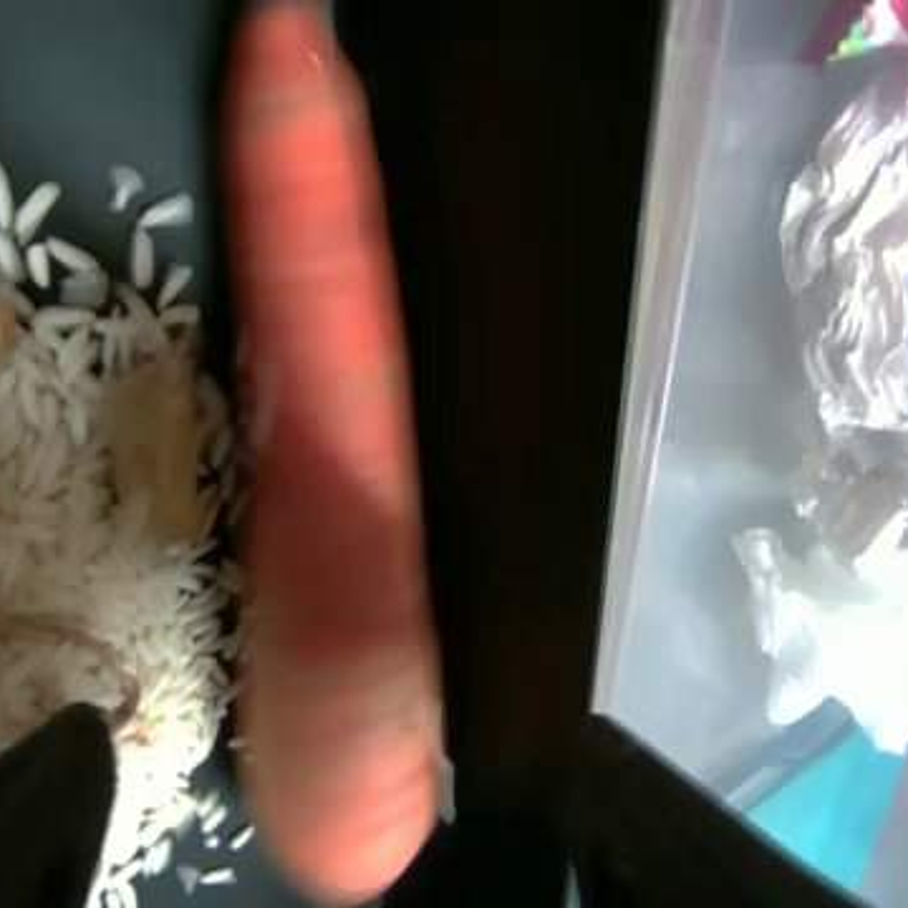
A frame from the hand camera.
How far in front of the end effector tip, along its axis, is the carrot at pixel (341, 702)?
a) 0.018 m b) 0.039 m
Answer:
a)
